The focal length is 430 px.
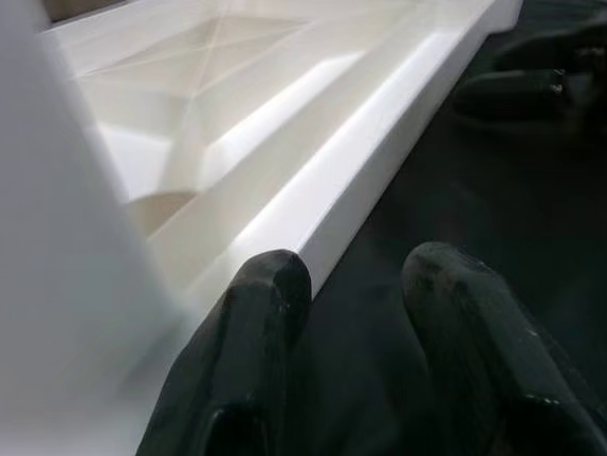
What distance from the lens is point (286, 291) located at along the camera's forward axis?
0.080m

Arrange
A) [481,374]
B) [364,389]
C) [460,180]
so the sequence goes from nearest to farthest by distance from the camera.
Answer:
[481,374] → [364,389] → [460,180]

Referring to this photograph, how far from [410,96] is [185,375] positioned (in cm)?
20.8

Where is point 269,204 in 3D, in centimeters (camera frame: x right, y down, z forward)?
(-1.3, -0.9, 16.5)

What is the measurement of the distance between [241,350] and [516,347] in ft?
0.129

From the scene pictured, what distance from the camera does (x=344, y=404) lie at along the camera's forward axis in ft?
0.382

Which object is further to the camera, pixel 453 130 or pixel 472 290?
pixel 453 130

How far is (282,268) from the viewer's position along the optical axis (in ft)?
0.279

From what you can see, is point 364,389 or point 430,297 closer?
point 430,297

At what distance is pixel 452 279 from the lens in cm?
7.3

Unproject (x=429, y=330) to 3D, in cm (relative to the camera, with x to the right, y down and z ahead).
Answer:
(2.4, 2.0, 8.0)

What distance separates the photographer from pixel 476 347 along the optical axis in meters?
0.062

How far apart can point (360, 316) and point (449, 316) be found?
69mm

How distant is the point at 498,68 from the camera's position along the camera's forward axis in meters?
0.259

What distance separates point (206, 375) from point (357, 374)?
0.072m

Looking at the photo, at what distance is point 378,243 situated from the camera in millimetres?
165

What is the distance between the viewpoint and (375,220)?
178 millimetres

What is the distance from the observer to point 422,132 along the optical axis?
0.238 meters

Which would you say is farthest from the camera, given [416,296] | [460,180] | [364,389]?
[460,180]

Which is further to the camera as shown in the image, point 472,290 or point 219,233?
point 219,233

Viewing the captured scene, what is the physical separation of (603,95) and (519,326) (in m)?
0.222

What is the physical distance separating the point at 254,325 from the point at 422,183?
153mm

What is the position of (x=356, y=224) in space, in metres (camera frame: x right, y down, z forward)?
(0.022, -0.001, 0.172)
